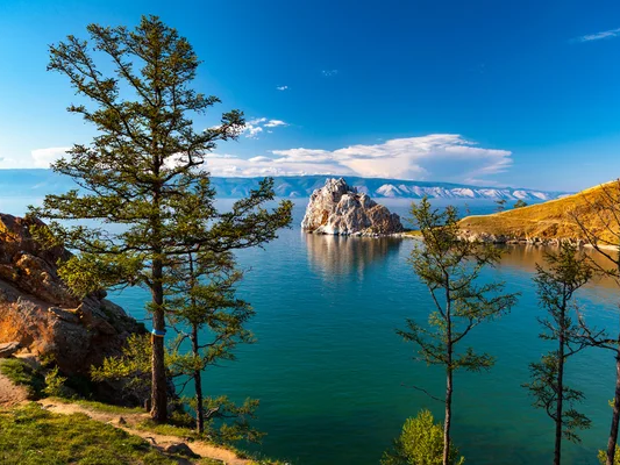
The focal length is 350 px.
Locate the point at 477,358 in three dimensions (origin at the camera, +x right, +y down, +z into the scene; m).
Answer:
(10.19, 7.71, 21.89)

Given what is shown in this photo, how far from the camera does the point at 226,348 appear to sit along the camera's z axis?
83.0 ft

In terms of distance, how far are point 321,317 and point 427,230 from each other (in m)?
42.0

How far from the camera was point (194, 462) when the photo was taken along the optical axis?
1558 cm

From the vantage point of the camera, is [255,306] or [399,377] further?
[255,306]

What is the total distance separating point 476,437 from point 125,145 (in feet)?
113

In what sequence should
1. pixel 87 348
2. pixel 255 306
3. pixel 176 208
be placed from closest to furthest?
pixel 176 208, pixel 87 348, pixel 255 306

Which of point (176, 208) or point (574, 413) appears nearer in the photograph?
point (176, 208)

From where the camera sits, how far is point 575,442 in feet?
98.7

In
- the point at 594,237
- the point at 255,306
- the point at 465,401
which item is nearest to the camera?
the point at 594,237

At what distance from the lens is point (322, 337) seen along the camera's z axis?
52276mm

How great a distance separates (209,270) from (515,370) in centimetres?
4061

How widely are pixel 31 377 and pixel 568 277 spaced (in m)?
33.1

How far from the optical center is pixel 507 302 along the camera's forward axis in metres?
21.9

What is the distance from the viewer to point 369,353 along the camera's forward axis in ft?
156

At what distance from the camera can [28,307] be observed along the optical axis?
2547 centimetres

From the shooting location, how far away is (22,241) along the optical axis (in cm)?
2892

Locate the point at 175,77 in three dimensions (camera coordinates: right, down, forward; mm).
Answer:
(-6611, -7577, 17150)

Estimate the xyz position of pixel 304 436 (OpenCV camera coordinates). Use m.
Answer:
(-0.53, 17.29, 29.99)

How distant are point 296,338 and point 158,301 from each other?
115ft

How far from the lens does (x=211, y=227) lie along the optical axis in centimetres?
1694

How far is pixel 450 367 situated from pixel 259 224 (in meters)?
14.7

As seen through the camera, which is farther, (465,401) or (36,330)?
(465,401)
